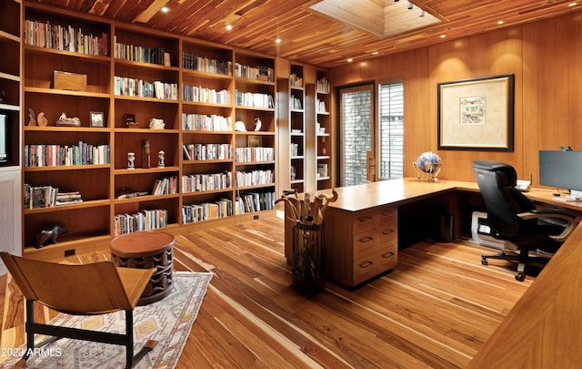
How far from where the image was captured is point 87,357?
1944 mm

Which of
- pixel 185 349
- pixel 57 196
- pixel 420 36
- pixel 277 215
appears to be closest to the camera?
pixel 185 349

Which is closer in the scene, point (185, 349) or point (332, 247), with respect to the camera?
point (185, 349)

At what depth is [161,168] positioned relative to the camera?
4516 millimetres

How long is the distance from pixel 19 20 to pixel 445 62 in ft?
16.9

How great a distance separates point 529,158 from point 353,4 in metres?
2.91

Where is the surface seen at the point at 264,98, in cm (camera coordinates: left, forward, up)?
(45, 556, 142)

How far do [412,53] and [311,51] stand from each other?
1.57 metres

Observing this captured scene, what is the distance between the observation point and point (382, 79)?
5648 mm

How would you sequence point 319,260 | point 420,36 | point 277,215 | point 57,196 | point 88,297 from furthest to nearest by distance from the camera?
point 277,215, point 420,36, point 57,196, point 319,260, point 88,297

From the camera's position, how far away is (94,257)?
379 centimetres

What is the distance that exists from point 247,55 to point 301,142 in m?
1.79

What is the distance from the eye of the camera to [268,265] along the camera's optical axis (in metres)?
3.45

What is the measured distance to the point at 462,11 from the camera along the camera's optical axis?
371 centimetres

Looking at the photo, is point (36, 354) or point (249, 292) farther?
point (249, 292)

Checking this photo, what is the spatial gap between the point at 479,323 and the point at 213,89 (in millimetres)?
4485

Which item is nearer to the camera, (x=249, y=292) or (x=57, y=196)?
(x=249, y=292)

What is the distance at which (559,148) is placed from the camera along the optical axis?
12.9ft

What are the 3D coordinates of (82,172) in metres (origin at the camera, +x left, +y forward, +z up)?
(2.58, 4.13, 0.15)

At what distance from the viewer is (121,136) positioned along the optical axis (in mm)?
4418

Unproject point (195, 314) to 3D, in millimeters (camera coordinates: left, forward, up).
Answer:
(703, 2449, -953)

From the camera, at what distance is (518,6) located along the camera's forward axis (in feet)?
11.8

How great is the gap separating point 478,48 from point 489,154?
1430mm
